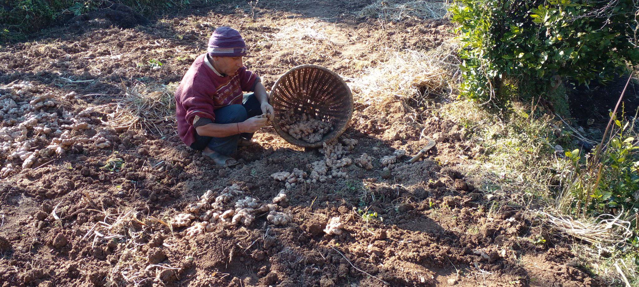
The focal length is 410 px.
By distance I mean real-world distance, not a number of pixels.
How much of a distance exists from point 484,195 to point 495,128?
840 mm

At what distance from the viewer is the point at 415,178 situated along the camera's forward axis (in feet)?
11.2

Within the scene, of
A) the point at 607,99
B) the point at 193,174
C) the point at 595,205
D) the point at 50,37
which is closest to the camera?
the point at 595,205

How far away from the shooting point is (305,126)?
12.7ft

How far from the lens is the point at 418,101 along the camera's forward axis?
14.8 ft

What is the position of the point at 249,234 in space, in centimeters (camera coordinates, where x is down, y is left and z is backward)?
(61, 47, -277)

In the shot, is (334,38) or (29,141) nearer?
(29,141)

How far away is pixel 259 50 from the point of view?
606 cm

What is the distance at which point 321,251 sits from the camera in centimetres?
270

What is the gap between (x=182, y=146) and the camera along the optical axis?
383 centimetres

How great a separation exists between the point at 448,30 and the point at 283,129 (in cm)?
277

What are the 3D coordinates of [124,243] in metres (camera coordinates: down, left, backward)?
(0.67, 1.31, -2.78)

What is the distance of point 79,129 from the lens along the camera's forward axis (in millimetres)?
3914

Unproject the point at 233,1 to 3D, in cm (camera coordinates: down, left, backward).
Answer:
(-289, 175, -845)

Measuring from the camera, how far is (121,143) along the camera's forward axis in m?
3.85

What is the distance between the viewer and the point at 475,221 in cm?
298

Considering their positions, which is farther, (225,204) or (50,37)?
(50,37)

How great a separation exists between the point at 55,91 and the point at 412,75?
399cm

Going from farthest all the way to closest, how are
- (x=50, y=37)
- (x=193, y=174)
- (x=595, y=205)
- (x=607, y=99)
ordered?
(x=50, y=37), (x=607, y=99), (x=193, y=174), (x=595, y=205)

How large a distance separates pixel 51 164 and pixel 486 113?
3.93 meters

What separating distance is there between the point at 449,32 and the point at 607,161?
3706 mm

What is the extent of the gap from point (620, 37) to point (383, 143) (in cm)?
202

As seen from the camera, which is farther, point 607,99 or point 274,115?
point 607,99
